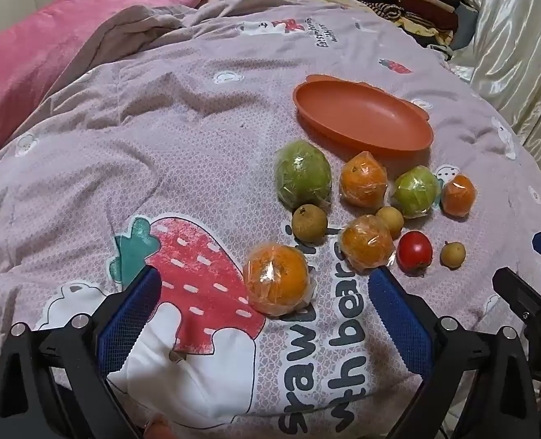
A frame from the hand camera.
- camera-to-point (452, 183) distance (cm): 19.3
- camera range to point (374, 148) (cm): 19.8
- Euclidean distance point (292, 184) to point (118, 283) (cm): 13.9
